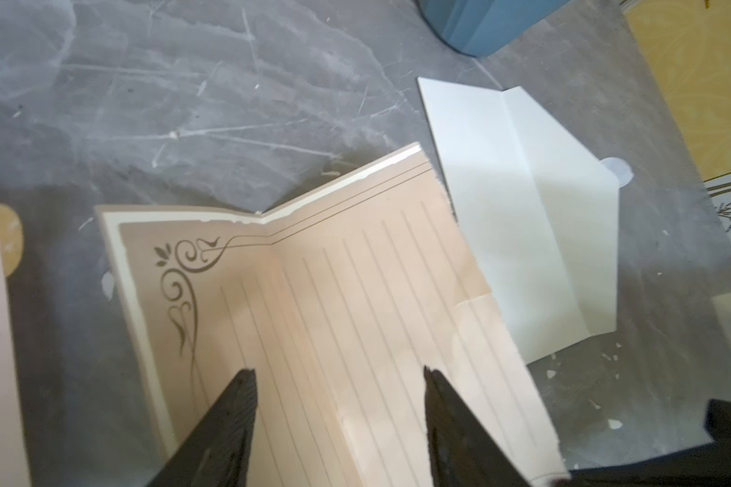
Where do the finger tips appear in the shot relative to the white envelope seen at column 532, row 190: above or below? below
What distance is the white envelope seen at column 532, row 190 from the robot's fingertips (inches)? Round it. roughly 11 in
